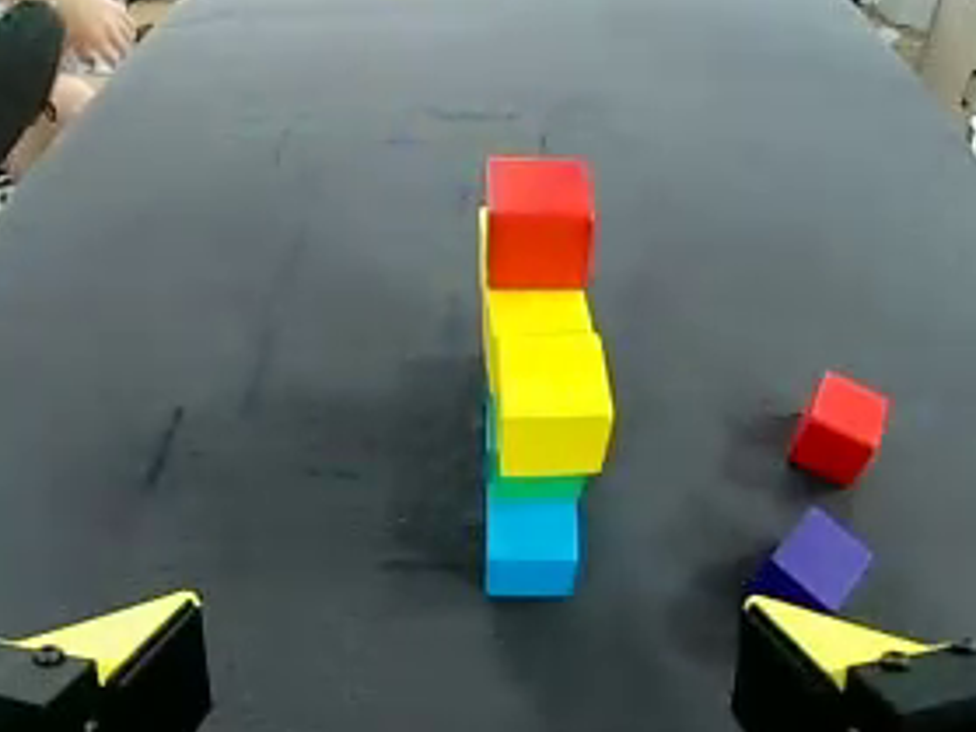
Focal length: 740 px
Q1. Suppose the purple cube at (820, 565) is rotated so it points at the red cube at (540, 197). Does it then point left or right in the camera's view?
Options: right | left
A1. left

Q2. To switch this shot from landscape to portrait, suppose you rotate it a quarter turn to the right, clockwise. Would the red cube at (540, 197) then sit below or above the purple cube at (820, 565)?
Options: below | above
A2. above

